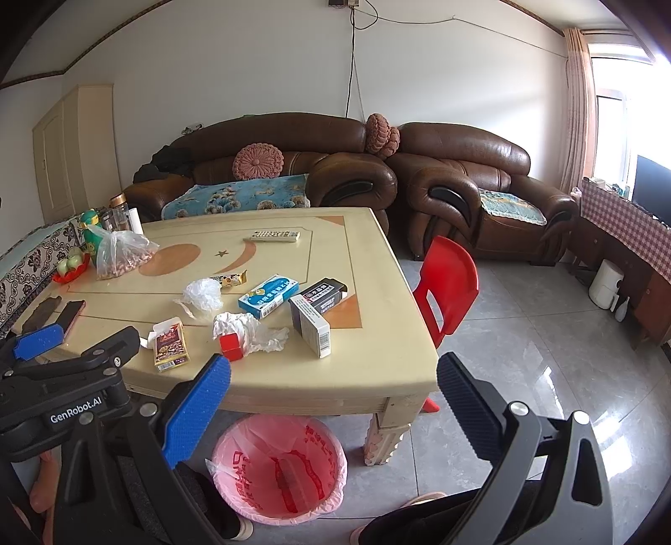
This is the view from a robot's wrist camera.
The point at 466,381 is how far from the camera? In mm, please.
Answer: 87 mm
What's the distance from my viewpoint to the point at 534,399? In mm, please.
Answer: 692 mm
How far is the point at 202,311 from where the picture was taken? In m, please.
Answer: 0.459 m
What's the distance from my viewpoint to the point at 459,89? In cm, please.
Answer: 157.9 cm
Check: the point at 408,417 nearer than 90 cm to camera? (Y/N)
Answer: Y
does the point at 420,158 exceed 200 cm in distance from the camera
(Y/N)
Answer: N
